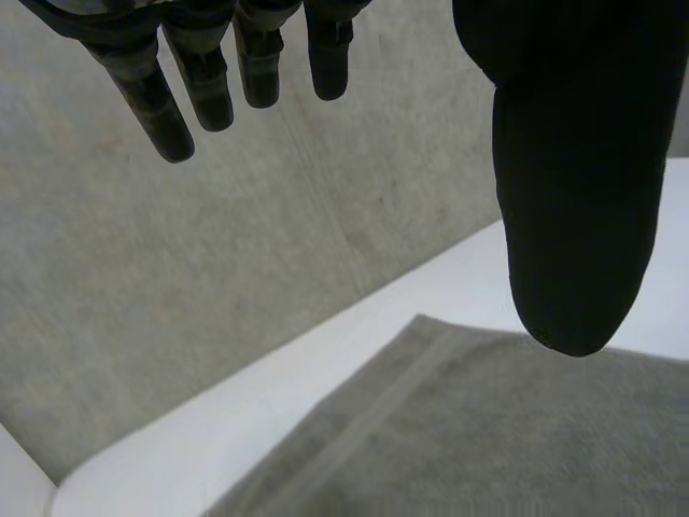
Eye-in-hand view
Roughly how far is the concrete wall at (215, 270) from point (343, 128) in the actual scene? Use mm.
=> 317
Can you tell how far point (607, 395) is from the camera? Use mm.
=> 385
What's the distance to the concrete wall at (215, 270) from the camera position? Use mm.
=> 675
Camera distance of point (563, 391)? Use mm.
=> 409
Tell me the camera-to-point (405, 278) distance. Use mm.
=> 797
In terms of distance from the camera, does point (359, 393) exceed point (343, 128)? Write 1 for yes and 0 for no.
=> 0
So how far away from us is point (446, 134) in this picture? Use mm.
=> 795
